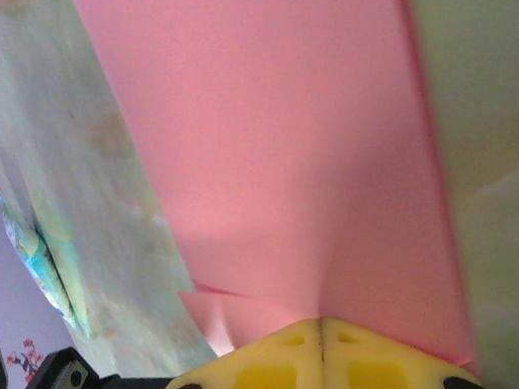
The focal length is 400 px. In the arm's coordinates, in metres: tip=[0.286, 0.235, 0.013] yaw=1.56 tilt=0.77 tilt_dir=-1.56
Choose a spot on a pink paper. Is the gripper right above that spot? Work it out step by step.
Pink paper: at (256, 58)
Spot straight below the gripper: (328, 331)
Error right in the image ≈ -0.016 m
Error up in the image ≈ 0.063 m
Image right, in the arm's axes = (cos(yaw), sin(yaw)) = (cos(1.56), sin(1.56)) = (0.011, 1.000)
Image up, in the arm's axes = (-sin(yaw), cos(yaw)) = (-1.000, 0.011)
Move = error right × image right + error up × image up = -0.016 × (0.011, 1.000) + 0.063 × (-1.000, 0.011) = (-0.063, -0.015) m
Target = tip + move = (0.286, 0.235) + (-0.063, -0.015) = (0.223, 0.220) m
Distance to move = √((-0.063)² + (-0.015)²) = 0.065 m
Lined up (within 0.02 m)? 0.065 ≥ 0.02, so no
